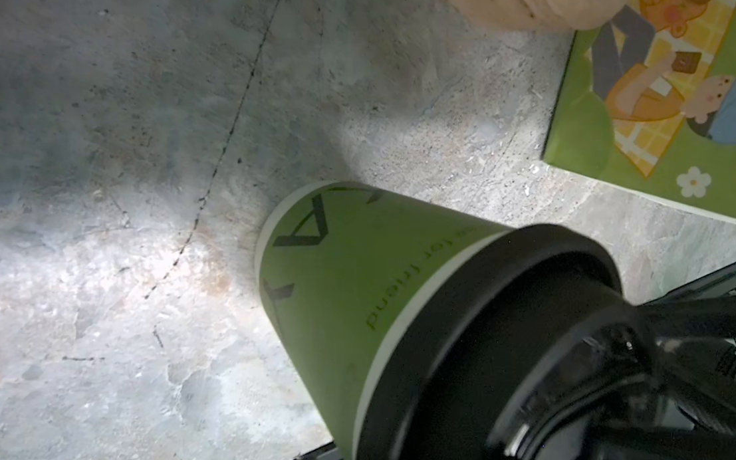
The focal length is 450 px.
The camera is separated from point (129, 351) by 17 cm.
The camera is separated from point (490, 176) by 24 cm.
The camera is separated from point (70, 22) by 13 cm.
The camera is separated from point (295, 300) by 14 cm.
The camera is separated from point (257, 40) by 16 cm.
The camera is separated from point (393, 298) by 10 cm.
